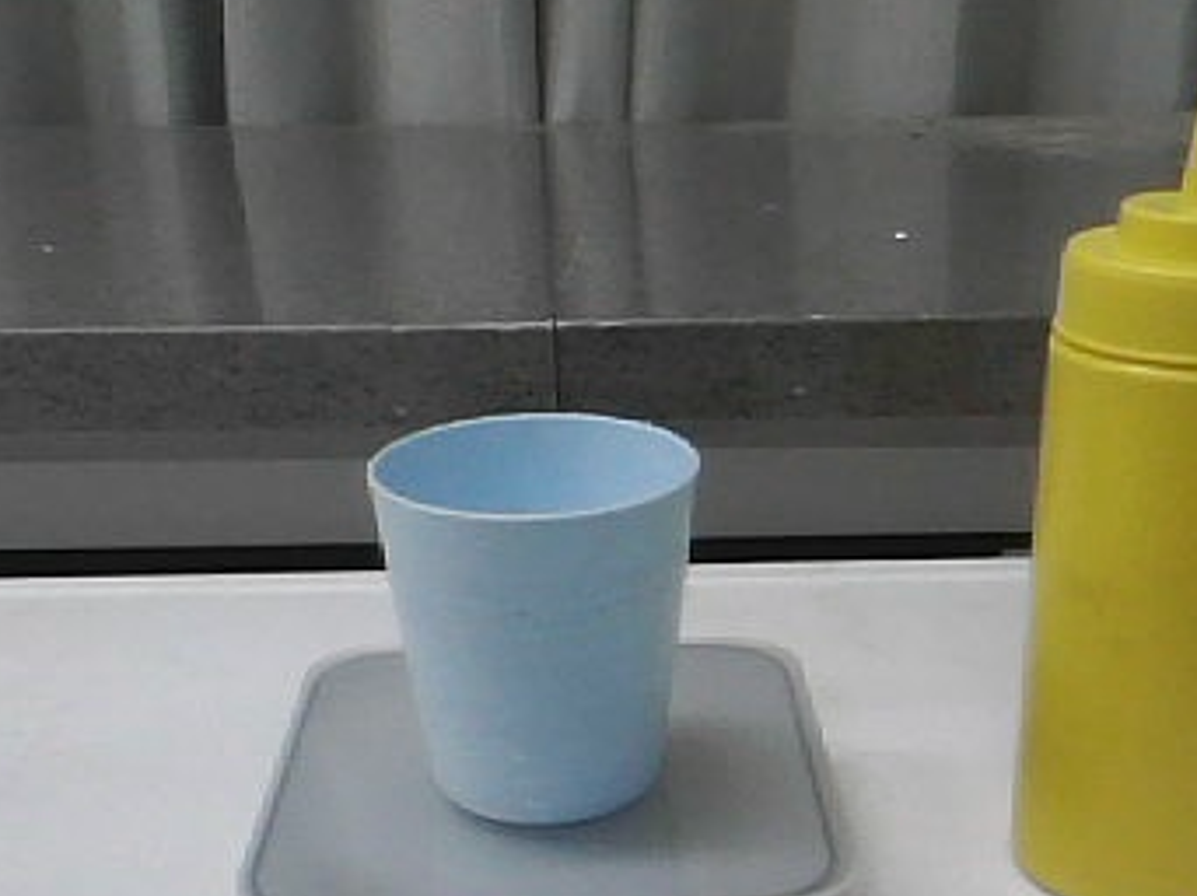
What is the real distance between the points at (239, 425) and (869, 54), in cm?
74.7
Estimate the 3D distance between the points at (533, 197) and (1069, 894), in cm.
89.8
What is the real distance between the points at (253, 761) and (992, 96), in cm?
91.1
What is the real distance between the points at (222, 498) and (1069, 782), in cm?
37.2
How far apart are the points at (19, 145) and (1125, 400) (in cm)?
106.1
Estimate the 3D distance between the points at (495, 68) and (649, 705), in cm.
90.6
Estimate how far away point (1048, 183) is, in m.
1.300
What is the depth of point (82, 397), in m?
0.631
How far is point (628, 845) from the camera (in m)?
0.413
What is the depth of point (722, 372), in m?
0.635
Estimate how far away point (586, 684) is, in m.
0.386
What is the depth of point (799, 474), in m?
0.668
